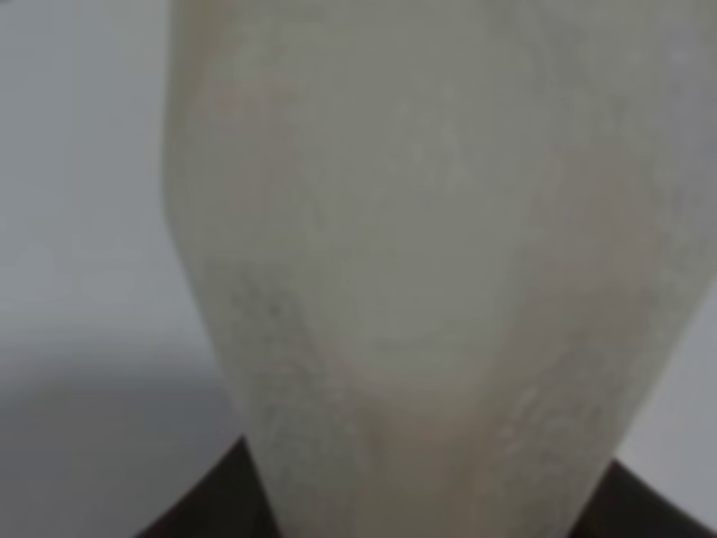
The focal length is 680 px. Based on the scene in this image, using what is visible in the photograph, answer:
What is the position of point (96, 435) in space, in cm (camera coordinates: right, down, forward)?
(-5.6, 3.6, 14.7)

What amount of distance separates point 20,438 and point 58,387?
14 millimetres

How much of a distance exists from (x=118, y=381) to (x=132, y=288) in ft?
0.093

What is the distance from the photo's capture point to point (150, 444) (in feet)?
0.474

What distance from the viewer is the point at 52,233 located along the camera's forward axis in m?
0.181

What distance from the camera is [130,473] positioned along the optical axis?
0.140 metres

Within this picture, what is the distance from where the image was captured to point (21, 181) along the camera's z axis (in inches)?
7.28

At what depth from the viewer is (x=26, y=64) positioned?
8.05 inches

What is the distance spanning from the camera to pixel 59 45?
212 mm

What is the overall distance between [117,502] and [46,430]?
0.026 m

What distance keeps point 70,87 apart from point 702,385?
0.603 ft

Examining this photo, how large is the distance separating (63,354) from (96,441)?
2.7 cm

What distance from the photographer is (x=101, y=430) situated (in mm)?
148

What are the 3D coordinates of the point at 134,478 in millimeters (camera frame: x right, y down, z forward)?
(-45, 43, 139)

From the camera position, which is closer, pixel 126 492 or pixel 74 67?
pixel 126 492

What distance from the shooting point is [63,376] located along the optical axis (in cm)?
15.9

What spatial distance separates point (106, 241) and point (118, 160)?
0.075 ft

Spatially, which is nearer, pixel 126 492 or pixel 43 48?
pixel 126 492

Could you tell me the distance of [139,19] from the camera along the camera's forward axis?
8.75 inches

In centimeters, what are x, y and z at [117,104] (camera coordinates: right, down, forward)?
(-6.8, -4.6, 19.6)
